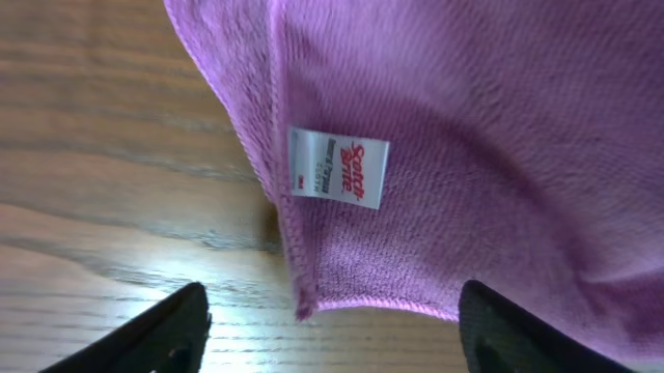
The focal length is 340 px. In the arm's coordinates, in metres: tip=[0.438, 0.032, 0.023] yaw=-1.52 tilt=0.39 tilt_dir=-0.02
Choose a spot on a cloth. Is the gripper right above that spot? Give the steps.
Cloth: at (505, 88)
Where the gripper would land: (326, 278)
Error right in the image ≈ 0.060 m
Error up in the image ≈ 0.068 m
Image right, in the arm's axes = (cos(yaw), sin(yaw)) = (cos(-1.52), sin(-1.52)) = (0.051, -0.999)
Image up, in the arm's axes = (-sin(yaw), cos(yaw)) = (0.999, 0.051)
Move = error right * image right + error up * image up = 0.060 * (0.051, -0.999) + 0.068 * (0.999, 0.051) = (0.071, -0.056) m
Target = tip + move = (0.438, 0.032) + (0.071, -0.056) = (0.509, -0.024) m
Distance to move = sqrt(0.071^2 + (-0.056)^2) = 0.090 m
Lined up (within 0.02 m)? 0.090 >= 0.02, so no
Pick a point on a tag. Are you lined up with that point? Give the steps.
Tag: at (337, 162)
Where the gripper would land: (326, 278)
Error right in the image ≈ 0.003 m
Error up in the image ≈ 0.042 m
Image right, in the arm's axes = (cos(yaw), sin(yaw)) = (cos(-1.52), sin(-1.52)) = (0.051, -0.999)
Image up, in the arm's axes = (-sin(yaw), cos(yaw)) = (0.999, 0.051)
Move = error right * image right + error up * image up = 0.003 * (0.051, -0.999) + 0.042 * (0.999, 0.051) = (0.042, -0.001) m
Target = tip + move = (0.438, 0.032) + (0.042, -0.001) = (0.480, 0.031) m
Distance to move = sqrt(0.042^2 + (-0.001)^2) = 0.042 m
Lined up (within 0.02 m)? 0.042 >= 0.02, so no
